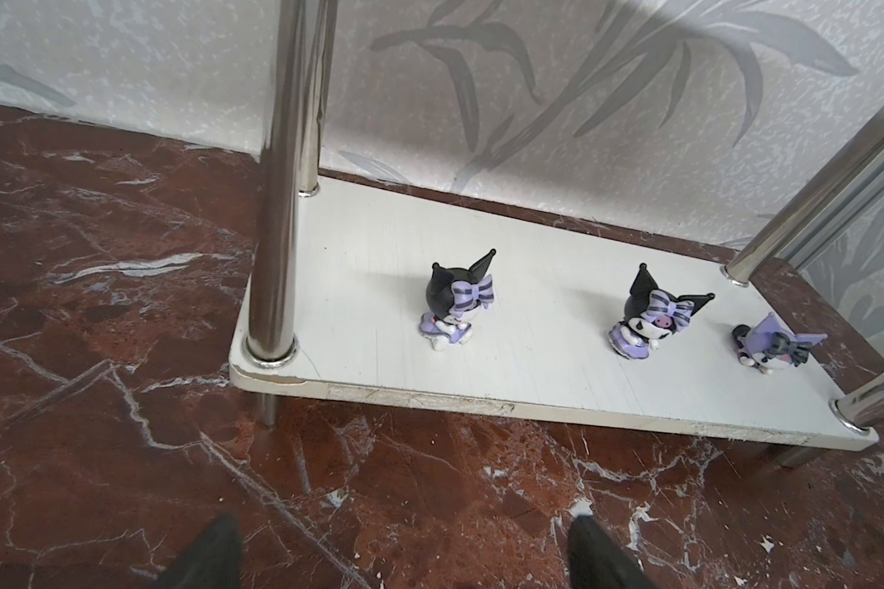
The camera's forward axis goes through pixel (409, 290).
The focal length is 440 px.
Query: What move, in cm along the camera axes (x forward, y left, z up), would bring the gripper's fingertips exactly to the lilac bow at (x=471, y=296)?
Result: (16.1, -3.6, 4.9)
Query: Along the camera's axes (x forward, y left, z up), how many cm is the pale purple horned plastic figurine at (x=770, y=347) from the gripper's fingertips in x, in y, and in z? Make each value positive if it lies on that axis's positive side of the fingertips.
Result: (24.9, -28.3, 1.0)
